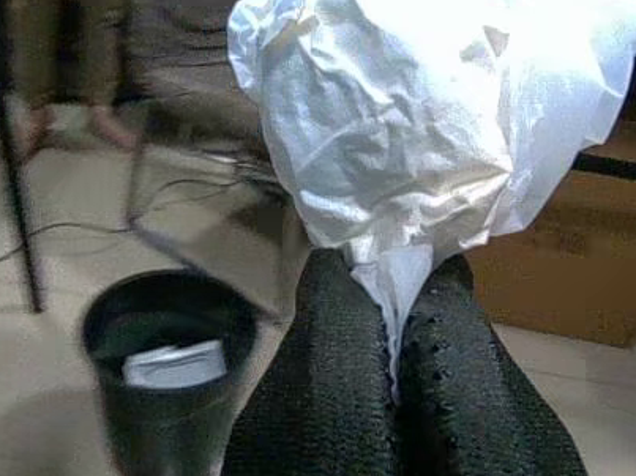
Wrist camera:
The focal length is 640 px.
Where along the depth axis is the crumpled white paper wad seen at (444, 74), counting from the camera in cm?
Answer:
8.3 cm
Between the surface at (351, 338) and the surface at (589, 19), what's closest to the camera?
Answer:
The surface at (351, 338)
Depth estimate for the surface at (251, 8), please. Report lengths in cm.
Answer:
10.1 cm
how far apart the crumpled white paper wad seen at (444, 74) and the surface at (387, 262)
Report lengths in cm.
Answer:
2.6 cm
